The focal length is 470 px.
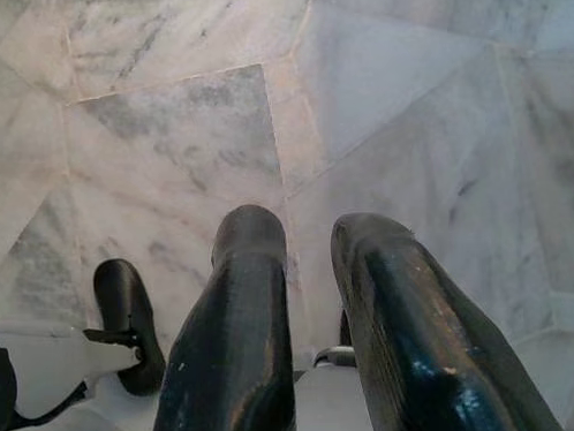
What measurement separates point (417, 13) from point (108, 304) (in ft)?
1.97

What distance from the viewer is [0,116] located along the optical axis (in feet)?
2.26

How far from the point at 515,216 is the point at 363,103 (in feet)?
0.84

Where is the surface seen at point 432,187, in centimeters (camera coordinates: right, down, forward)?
(19.9, -3.9, 64.6)

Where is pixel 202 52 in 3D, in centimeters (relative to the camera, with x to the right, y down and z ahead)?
(-12.5, -24.0, 67.3)

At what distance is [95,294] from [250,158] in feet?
0.98

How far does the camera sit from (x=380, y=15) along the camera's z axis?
2.163 ft

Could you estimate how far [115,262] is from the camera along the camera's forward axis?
0.66 m

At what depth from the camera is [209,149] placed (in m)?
0.66

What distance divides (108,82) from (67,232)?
9.17 inches

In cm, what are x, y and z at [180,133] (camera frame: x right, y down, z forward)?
(-15.6, -12.0, 66.8)

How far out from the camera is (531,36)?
0.65 metres

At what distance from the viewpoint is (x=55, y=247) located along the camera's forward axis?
2.203 ft

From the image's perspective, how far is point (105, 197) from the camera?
2.201 ft

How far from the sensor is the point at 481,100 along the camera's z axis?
648 millimetres

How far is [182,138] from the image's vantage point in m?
0.67

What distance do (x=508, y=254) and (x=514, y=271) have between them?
24 mm

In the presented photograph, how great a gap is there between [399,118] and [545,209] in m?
0.23
